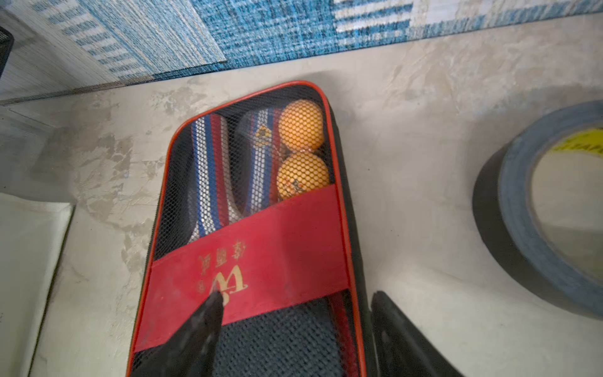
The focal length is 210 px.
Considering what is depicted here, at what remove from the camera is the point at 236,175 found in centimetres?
17.6

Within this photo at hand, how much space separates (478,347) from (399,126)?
0.480ft

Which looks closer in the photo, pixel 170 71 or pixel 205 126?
pixel 205 126

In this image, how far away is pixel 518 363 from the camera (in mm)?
119

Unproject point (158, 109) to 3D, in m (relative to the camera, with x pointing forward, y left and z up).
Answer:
(0.273, 0.181, 0.093)

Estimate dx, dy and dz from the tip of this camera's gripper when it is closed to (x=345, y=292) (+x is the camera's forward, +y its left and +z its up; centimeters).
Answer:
(2.6, -2.6, -0.6)

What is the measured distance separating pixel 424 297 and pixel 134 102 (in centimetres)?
38.7

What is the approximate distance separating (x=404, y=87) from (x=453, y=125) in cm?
4.9

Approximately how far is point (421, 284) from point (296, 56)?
24.8cm

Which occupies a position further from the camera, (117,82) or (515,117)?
(117,82)

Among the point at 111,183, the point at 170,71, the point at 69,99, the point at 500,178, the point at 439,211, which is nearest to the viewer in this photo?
the point at 500,178

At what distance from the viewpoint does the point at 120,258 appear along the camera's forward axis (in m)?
0.23

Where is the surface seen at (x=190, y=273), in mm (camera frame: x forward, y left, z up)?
(154, 78, -59)

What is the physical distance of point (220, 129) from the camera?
0.621ft

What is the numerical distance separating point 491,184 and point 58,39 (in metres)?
0.49

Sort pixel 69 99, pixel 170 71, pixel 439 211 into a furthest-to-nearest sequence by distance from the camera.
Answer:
pixel 69 99, pixel 170 71, pixel 439 211

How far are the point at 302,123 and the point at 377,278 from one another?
4.64 inches

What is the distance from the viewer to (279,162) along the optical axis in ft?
0.54

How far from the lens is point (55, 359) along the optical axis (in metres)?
0.21

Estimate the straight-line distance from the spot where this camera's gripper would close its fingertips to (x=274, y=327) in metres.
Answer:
0.05

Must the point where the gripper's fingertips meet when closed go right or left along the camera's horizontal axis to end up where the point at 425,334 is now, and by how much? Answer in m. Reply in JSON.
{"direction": "right", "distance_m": 0.081}

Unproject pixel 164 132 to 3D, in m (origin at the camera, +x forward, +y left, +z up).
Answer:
(0.257, 0.162, 0.062)

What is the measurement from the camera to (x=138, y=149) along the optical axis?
26.3cm

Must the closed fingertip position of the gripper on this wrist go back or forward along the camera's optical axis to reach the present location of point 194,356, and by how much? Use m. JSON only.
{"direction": "back", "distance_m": 0.020}

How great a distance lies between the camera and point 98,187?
0.875 feet

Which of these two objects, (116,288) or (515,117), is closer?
(515,117)

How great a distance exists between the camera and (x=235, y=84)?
0.800 ft
